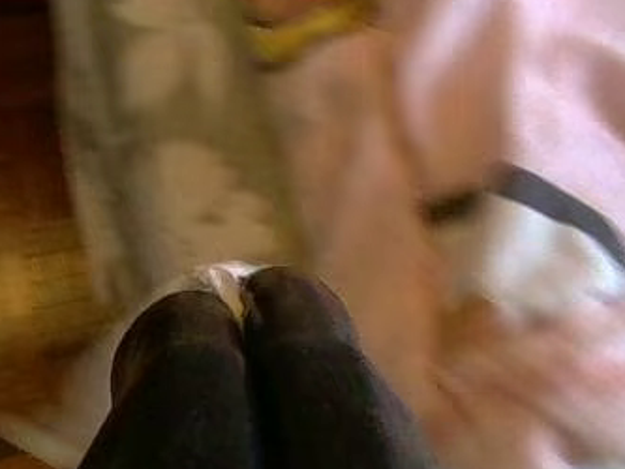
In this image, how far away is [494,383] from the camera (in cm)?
21.1

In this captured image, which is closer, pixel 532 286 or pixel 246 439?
pixel 246 439

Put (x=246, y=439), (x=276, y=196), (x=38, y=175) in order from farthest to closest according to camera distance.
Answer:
(x=38, y=175)
(x=276, y=196)
(x=246, y=439)

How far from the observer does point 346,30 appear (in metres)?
0.24

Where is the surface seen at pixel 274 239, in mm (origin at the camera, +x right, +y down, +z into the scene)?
(-14, 2, 260)

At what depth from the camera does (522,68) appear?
24.5 centimetres

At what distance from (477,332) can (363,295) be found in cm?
3.6

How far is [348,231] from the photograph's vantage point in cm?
23.8

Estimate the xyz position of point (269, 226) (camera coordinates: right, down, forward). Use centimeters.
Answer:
(-1.5, -0.2, 26.1)

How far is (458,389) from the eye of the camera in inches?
8.41

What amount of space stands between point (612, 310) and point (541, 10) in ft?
0.32

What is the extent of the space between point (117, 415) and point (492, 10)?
0.21m

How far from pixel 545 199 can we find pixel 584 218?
15 mm

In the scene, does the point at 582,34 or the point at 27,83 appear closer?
the point at 582,34

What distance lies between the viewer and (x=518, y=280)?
0.22 metres

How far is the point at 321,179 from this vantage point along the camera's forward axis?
0.798 ft

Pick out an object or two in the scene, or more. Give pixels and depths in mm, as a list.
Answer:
- white scrap (224, 280): 102 mm

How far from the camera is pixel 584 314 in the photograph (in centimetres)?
21.9
